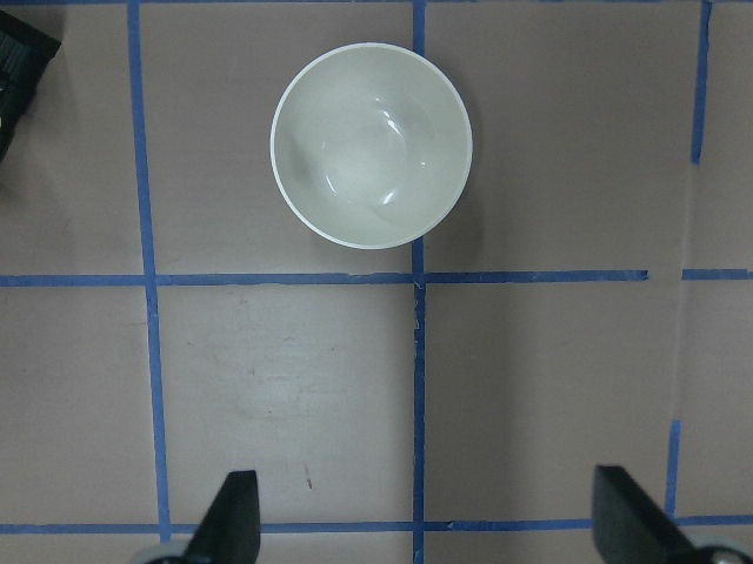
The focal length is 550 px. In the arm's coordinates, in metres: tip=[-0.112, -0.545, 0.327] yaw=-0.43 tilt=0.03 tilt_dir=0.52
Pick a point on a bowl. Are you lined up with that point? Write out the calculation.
Bowl: pixel (372, 146)
Spot straight below the gripper: (389, 315)
Gap right in the picture ≈ -0.013 m
Gap up in the picture ≈ 0.150 m
Picture right, in the arm's axes = (cos(yaw), sin(yaw)) = (cos(-0.43), sin(-0.43)) = (0.909, -0.417)
Picture up, in the arm's axes = (-sin(yaw), cos(yaw)) = (0.417, 0.909)
Move = gap right × picture right + gap up × picture up = -0.013 × (0.909, -0.417) + 0.150 × (0.417, 0.909) = (0.051, 0.142) m
Goal = tip + move = (-0.112, -0.545) + (0.051, 0.142) = (-0.061, -0.403) m
Distance to move = √(0.051² + 0.142²) = 0.151 m
Lined up (within 0.02 m)? 0.151 ≥ 0.02, so no
